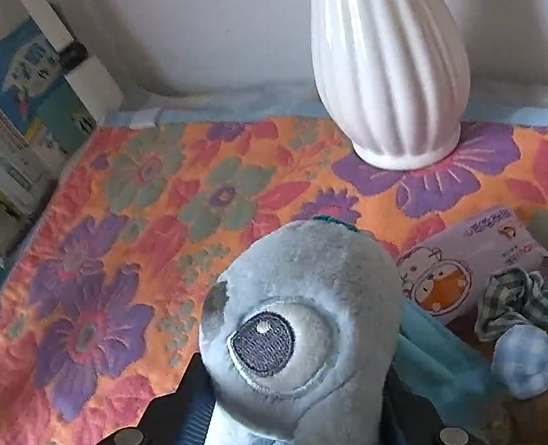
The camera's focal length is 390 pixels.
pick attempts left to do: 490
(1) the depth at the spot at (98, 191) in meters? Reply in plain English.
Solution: It's about 0.376 m away.
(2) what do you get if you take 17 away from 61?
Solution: 61 minus 17 is 44.
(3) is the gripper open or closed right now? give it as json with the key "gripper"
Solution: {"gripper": "open"}
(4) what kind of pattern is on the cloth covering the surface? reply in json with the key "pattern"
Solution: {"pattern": "floral"}
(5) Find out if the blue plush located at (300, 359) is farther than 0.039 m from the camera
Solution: Yes
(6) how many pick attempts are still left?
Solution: there are 490 pick attempts left.
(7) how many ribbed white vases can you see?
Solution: there's one ribbed white vase.
